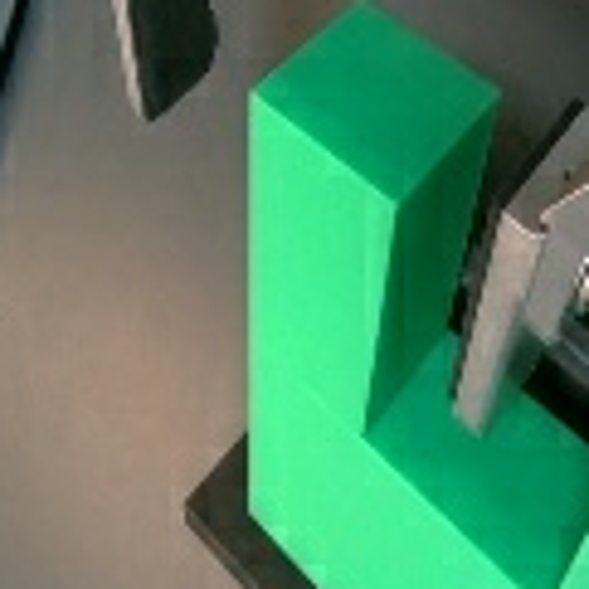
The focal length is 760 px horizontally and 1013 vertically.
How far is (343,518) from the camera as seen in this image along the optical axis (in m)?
0.165

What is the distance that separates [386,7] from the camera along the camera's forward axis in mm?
216

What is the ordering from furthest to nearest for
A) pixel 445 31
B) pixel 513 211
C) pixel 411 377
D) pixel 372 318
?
pixel 445 31
pixel 411 377
pixel 372 318
pixel 513 211

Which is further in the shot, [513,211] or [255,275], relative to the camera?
[255,275]

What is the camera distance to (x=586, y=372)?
0.143 m

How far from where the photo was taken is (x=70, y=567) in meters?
0.270

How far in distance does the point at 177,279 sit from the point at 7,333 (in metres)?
0.082

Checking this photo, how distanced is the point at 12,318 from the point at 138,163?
0.074 meters

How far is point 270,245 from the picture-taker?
0.461 ft

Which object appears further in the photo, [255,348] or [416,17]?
[416,17]

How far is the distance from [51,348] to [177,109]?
0.083 metres

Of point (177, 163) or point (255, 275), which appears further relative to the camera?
point (177, 163)

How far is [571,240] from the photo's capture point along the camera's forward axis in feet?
0.341

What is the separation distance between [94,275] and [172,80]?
0.361 feet

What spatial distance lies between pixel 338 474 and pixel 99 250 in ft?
0.451

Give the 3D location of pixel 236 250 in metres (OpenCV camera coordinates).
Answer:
(-0.018, -0.010, 0.238)

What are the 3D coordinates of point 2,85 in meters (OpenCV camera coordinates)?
(-0.111, -0.059, 0.288)

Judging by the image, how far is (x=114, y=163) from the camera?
26.2cm

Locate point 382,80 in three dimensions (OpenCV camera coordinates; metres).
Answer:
(0.015, -0.027, 0.130)

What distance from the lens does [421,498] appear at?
0.463ft

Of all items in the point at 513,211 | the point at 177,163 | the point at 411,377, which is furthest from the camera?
the point at 177,163

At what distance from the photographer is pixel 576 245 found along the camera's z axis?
104mm

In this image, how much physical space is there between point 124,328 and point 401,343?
5.58 inches
